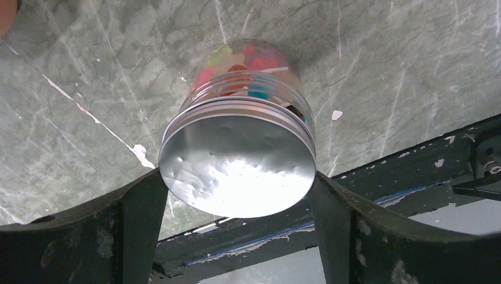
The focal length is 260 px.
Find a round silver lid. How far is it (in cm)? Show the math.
Position in the image: (237, 165)
Edge pixels: (159, 158), (315, 158)
Apparent size = 315 - 159 = 156 px
Actual size ≈ 7.8 cm
Depth = focal length * actual size / apparent size = 260 * 7.8 / 156 = 13.0 cm
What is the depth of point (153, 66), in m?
0.180
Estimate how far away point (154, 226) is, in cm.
12.4
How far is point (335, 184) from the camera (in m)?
0.116
